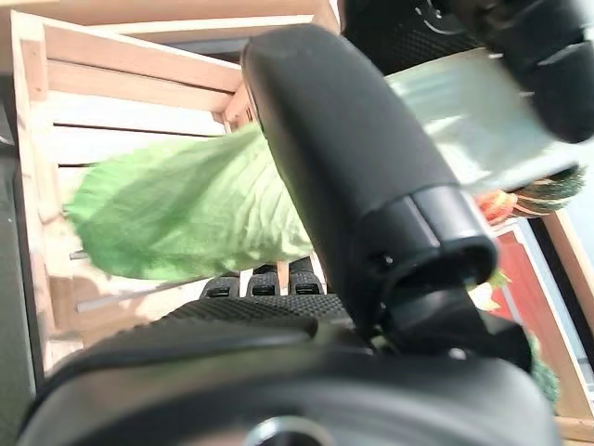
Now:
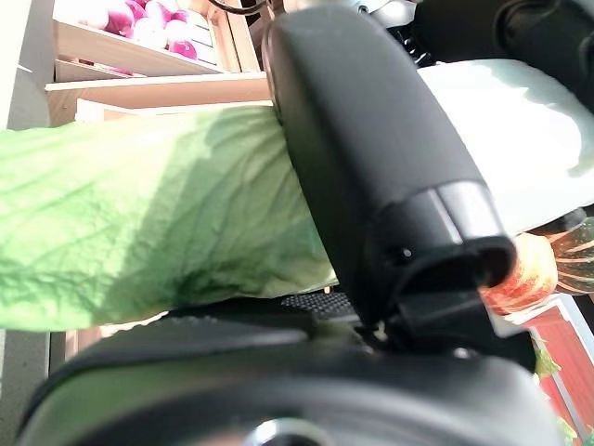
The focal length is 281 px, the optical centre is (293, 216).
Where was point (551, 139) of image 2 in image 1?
out of view
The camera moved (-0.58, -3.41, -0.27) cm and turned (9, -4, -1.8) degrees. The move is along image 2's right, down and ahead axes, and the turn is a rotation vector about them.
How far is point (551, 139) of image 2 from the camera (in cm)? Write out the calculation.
Same point in image 1: out of view, so can't triangulate
Depth: about 9.8 cm
